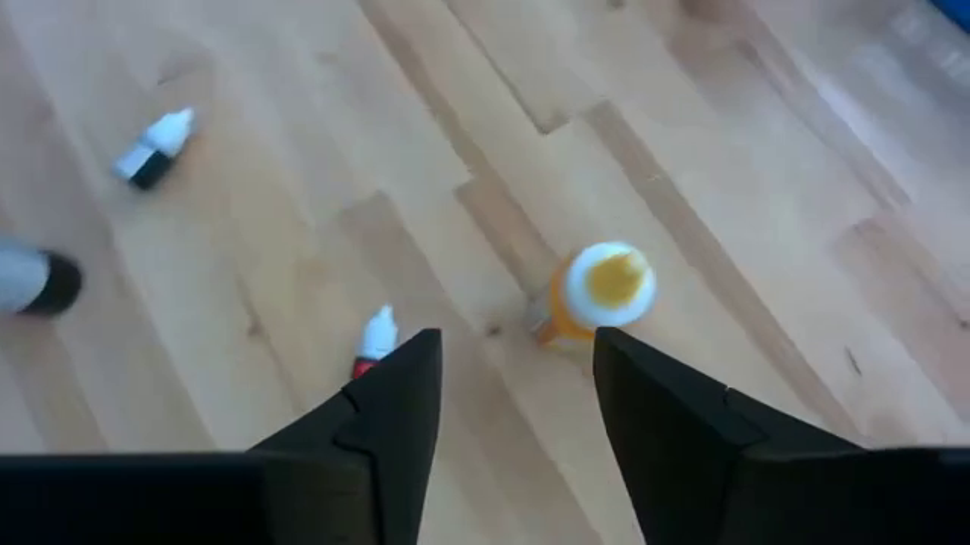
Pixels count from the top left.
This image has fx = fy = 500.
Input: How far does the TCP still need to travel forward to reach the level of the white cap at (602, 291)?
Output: 4.2 centimetres
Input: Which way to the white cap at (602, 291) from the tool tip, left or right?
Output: right
